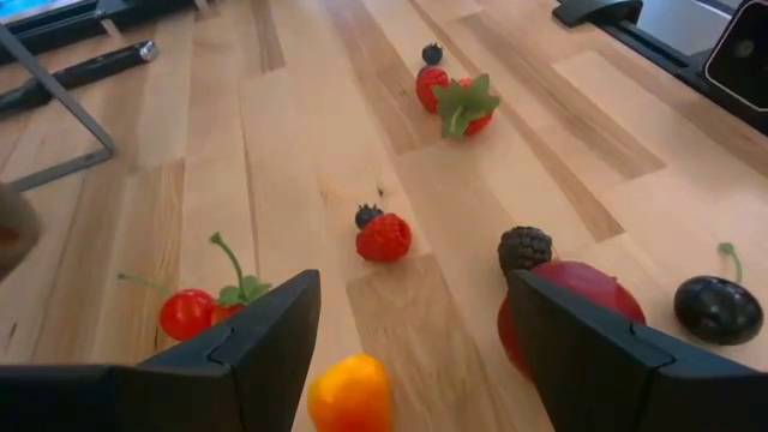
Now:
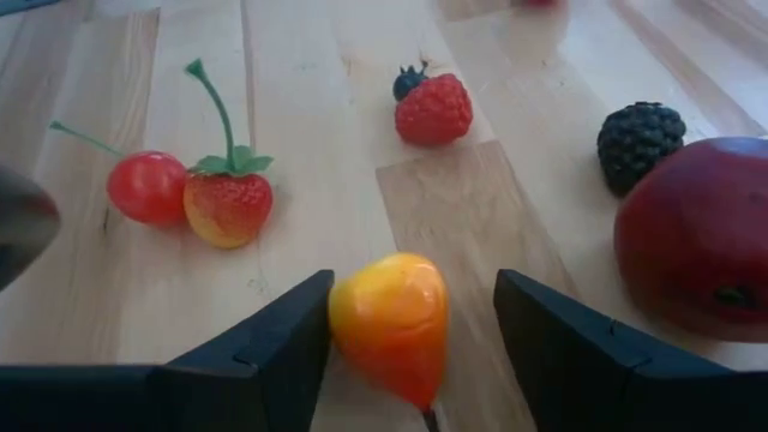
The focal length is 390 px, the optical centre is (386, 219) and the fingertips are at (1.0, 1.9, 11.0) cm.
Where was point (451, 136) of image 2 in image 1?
[396, 256]
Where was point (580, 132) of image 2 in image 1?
[491, 241]
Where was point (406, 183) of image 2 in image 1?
[367, 292]
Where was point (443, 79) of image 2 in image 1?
[386, 219]
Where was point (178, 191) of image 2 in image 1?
[207, 318]
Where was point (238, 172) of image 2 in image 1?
[247, 299]
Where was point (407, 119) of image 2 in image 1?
[364, 246]
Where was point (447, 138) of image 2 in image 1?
[393, 258]
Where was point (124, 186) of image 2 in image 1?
[170, 318]
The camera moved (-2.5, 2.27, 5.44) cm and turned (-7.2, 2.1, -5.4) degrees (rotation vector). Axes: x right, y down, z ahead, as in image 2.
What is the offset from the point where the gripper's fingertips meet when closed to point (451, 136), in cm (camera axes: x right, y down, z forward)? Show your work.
Same point in image 1: (396, 256)
Lens distortion: small
With the camera's turn undone = (396, 256) rotated by (7.2, -2.1, 5.4) degrees = (380, 207)
Shift in x = 380 - 451 = -71 px
Pixels from centre = 380 - 386 = -6 px
Depth = (focal length * move right - pixels from centre * move ahead) / shift = (390 * (-2.5) - (-6) * 5.44) / (-71) = (-975 - (-32.64)) / (-71) = -942.36 / (-71) = 13.3 cm
Right of the camera = (x - centre x) * depth / focal length = (451 - 386) * 13.3 / 390 = 2.2 cm
Down from the camera = (y - centre y) * depth / focal length = (136 - 219) * 13.3 / 390 = -2.8 cm
Offset = (right, down, depth) - fingertips = (2.2, -2.8, 13.3) - (1.0, 1.9, 11.0) = (1.2, -4.7, 2.3) cm
Would closing now pinch that exact spot? no
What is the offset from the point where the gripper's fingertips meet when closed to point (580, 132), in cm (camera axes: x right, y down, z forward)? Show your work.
Same point in image 1: (491, 241)
Lens distortion: small
With the camera's turn undone = (491, 241) rotated by (7.2, -2.1, 5.4) degrees = (476, 201)
Shift in x = 476 - 580 = -104 px
Pixels from centre = 476 - 386 = 90 px
Depth = (focal length * move right - pixels from centre * move ahead) / shift = (390 * (-2.5) - 90 * 5.44) / (-104) = (-975 - 489.6) / (-104) = -1464.6 / (-104) = 14.1 cm
Right of the camera = (x - centre x) * depth / focal length = (580 - 386) * 14.1 / 390 = 7.0 cm
Down from the camera = (y - centre y) * depth / focal length = (132 - 219) * 14.1 / 390 = -3.1 cm
Offset = (right, down, depth) - fingertips = (7.0, -3.1, 14.1) - (1.0, 1.9, 11.0) = (6.0, -5.0, 3.1) cm
Would closing now pinch that exact spot? no
